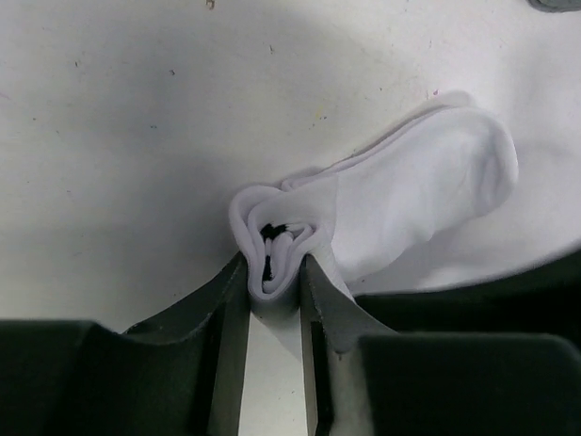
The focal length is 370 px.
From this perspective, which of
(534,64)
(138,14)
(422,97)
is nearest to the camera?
(138,14)

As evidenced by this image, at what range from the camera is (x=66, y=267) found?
4.62 inches

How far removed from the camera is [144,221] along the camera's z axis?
12.6cm

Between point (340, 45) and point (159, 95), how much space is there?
2.82 inches

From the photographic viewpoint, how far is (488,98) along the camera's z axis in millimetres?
213

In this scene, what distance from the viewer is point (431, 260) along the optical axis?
255 mm

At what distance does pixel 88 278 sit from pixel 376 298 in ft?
0.44

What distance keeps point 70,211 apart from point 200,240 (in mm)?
46

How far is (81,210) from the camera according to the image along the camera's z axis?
112 mm

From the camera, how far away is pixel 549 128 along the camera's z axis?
27.8 centimetres

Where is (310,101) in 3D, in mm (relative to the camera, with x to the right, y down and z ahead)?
(8, -46, 143)

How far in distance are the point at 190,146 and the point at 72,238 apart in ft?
0.15

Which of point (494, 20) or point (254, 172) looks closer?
point (254, 172)

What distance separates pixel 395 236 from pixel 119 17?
171mm

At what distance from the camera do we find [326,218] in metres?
0.18

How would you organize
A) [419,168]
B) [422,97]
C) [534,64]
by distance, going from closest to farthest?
[422,97] < [419,168] < [534,64]

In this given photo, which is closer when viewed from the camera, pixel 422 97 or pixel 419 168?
pixel 422 97

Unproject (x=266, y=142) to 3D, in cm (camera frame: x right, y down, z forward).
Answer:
(-0.9, -2.9, 14.0)

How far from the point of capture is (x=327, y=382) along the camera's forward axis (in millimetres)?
64

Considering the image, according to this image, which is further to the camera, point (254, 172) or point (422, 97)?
point (422, 97)

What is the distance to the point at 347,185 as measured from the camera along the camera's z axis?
177 mm

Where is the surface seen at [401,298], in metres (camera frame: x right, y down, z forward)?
(0.057, 0.041, 0.188)

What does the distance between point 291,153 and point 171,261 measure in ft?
0.21
